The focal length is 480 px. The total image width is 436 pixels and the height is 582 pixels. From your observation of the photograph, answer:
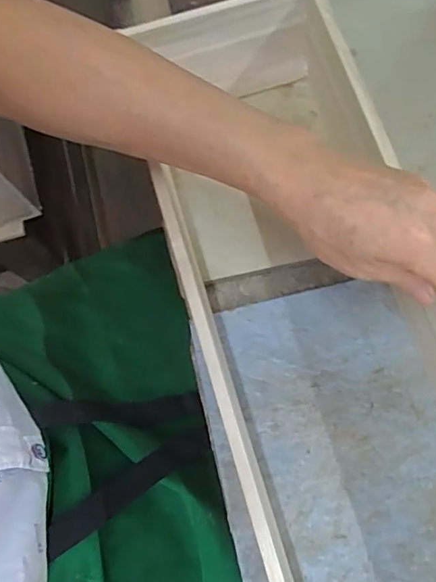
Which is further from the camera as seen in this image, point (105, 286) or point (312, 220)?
point (105, 286)

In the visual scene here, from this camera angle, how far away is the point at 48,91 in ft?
0.989

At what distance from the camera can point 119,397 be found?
0.470 metres

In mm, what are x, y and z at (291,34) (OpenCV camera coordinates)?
(69, -207, 438)

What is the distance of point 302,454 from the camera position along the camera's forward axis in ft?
1.159

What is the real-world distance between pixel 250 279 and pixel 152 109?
173 millimetres

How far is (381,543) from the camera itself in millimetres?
318

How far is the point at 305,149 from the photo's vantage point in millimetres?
286

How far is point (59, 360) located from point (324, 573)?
306 mm

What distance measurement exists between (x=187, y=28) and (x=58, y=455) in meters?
0.359

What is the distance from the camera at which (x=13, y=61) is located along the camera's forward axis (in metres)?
0.298

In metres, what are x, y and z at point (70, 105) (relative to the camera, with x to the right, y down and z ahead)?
(-0.078, -0.098, 0.303)

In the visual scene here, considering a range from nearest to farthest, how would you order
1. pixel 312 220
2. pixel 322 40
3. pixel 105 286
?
1. pixel 312 220
2. pixel 322 40
3. pixel 105 286

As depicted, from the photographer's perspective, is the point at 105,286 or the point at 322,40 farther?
the point at 105,286

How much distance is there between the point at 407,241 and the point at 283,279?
0.551 feet

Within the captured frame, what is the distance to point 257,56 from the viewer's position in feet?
1.478

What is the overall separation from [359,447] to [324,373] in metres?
0.065

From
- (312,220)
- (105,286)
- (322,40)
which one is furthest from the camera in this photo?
(105,286)

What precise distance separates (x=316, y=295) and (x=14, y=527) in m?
0.269

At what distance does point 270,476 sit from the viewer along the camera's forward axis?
13.83 inches

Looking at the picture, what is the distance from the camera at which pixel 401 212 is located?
0.868 ft

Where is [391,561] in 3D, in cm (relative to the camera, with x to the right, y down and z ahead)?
(12.8, 19.9, 31.2)
